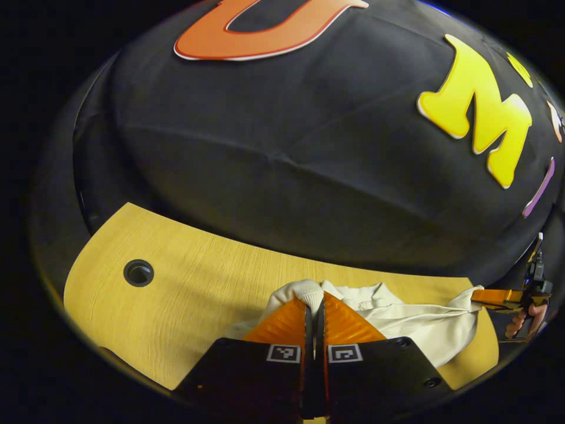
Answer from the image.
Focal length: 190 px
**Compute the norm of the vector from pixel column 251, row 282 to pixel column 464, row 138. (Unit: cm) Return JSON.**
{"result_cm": 43.6}

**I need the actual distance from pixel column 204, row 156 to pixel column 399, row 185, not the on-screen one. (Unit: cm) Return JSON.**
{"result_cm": 31.6}

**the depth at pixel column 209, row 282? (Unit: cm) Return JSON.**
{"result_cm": 22.9}

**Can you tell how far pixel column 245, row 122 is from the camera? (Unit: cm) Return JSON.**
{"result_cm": 23.7}

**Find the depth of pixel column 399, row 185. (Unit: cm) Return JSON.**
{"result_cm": 25.3}

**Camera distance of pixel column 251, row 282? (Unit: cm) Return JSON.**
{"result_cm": 25.3}

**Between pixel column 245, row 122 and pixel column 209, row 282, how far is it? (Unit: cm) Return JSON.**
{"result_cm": 25.4}

